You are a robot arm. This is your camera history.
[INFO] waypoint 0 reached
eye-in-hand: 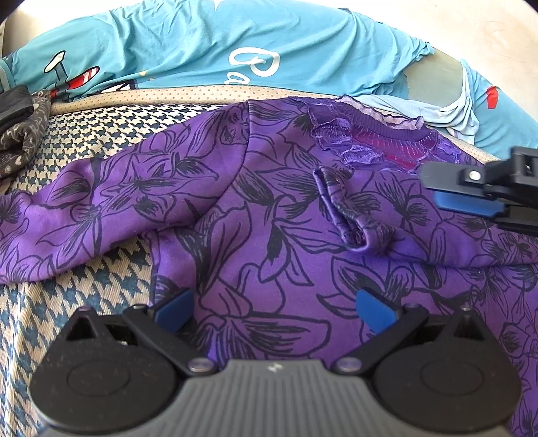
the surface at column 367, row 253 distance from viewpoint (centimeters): 18.3
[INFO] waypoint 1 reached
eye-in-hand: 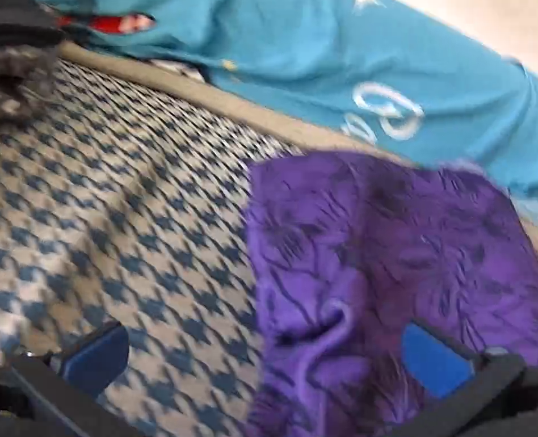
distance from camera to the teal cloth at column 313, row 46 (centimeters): 40.9
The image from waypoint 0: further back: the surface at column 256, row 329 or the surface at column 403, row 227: surface at column 403, row 227
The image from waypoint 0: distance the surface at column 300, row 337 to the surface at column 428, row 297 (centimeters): 11.0
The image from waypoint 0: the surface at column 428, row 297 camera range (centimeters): 16.8
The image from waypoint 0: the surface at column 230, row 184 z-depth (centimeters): 20.1
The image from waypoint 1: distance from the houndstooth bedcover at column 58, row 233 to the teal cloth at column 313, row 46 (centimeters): 31.0
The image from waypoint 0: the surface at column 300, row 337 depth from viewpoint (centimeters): 14.7
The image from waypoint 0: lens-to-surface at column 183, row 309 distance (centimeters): 12.0
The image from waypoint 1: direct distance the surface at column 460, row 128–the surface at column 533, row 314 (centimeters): 24.8
